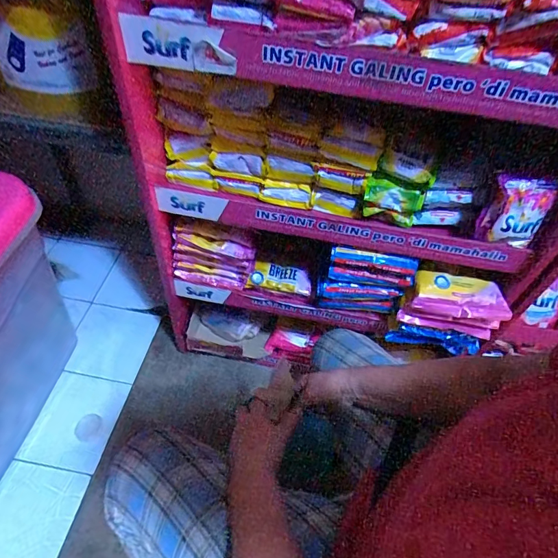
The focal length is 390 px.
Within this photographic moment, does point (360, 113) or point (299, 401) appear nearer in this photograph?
point (360, 113)

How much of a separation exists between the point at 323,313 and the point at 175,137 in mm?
415

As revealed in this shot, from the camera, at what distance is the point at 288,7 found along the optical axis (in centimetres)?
43.1

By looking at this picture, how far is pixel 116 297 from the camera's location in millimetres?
1069

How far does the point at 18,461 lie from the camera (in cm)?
80.2

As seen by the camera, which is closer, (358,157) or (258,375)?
(358,157)

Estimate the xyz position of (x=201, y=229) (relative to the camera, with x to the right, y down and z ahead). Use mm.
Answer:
(-136, -88, 692)

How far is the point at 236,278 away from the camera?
76.4cm

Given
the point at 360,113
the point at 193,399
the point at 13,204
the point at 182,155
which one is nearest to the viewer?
the point at 360,113

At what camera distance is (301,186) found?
0.619 metres

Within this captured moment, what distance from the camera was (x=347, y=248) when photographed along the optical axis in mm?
637

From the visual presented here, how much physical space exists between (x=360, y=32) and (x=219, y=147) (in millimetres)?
256

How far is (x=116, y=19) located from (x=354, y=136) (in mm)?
311

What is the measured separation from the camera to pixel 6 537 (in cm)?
72.1

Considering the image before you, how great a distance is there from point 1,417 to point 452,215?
3.098 feet

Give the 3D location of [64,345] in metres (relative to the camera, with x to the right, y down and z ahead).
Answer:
(-0.522, 0.162, 0.951)

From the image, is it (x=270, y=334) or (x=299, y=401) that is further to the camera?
(x=270, y=334)

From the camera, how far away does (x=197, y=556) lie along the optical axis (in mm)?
394

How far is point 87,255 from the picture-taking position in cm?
105.7

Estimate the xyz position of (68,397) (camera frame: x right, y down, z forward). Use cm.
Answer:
(-48.1, 27.2, 89.4)

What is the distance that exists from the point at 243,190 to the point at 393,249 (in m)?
0.260

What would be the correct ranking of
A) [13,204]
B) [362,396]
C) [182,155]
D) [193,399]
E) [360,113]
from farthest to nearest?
[193,399] → [13,204] → [182,155] → [362,396] → [360,113]

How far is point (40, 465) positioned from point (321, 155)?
81.8 cm
